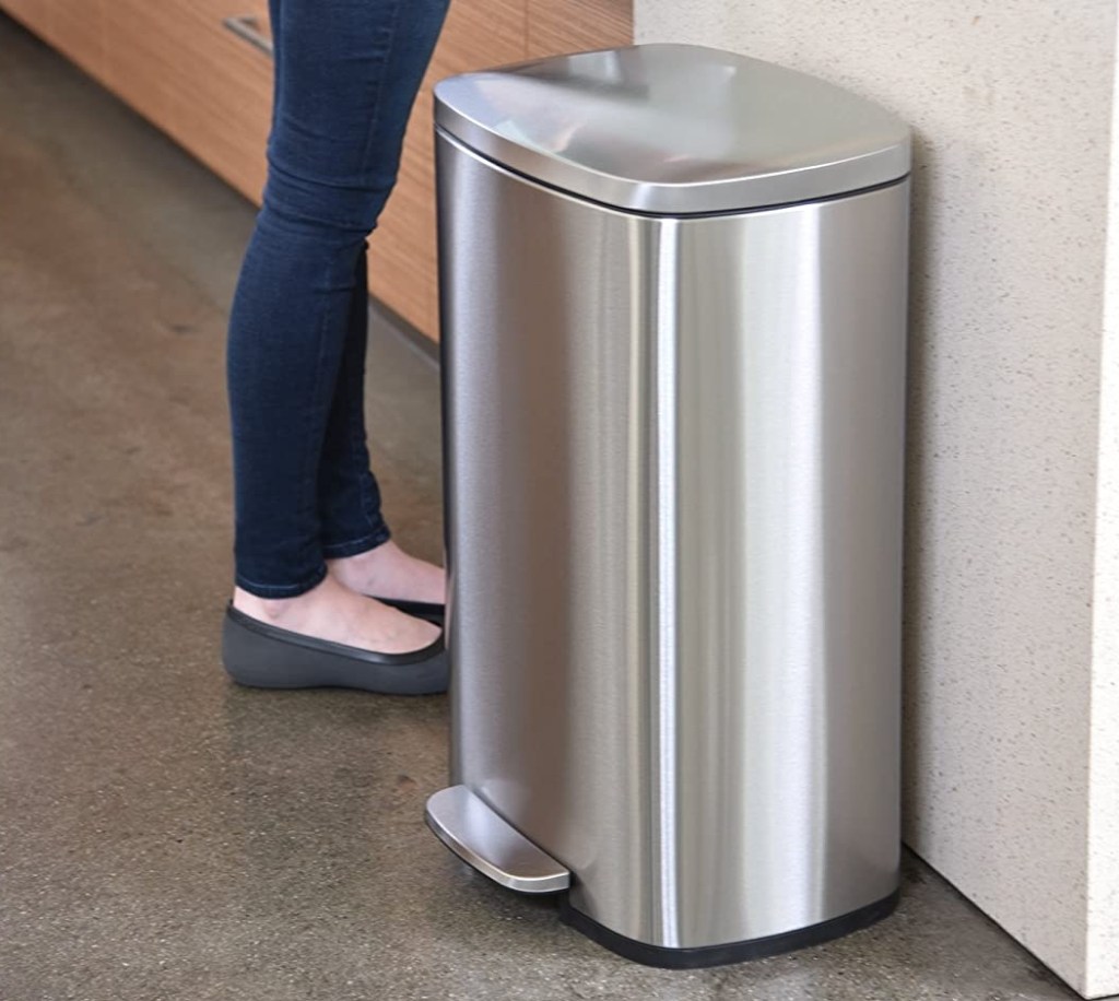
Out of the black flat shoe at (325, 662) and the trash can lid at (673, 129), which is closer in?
The closer one is the trash can lid.
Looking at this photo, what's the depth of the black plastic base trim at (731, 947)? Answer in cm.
That's 258.1 centimeters.
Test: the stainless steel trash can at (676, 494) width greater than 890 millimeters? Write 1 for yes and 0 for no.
0
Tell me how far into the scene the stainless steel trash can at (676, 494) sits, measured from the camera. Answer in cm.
The camera is 242.5 centimeters from the stainless steel trash can at (676, 494).
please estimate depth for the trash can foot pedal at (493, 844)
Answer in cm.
Looks like 265.7 centimeters.
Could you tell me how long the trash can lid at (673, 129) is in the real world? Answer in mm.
385 millimeters or so.
